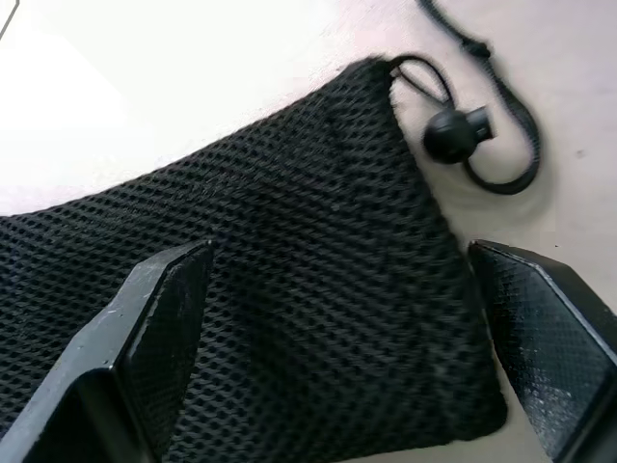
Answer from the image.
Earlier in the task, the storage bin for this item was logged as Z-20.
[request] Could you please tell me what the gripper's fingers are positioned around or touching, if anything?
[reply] A black mesh drawstring pouch
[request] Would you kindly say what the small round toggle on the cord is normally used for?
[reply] It is normally used to hold a drawstring cord tight so the opening stays closed.
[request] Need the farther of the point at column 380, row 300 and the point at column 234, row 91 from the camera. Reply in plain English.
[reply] It would be the point at column 234, row 91.
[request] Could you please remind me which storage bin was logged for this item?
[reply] Bin Z-20
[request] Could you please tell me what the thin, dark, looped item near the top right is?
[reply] It is a black cord with a cord lock on it.
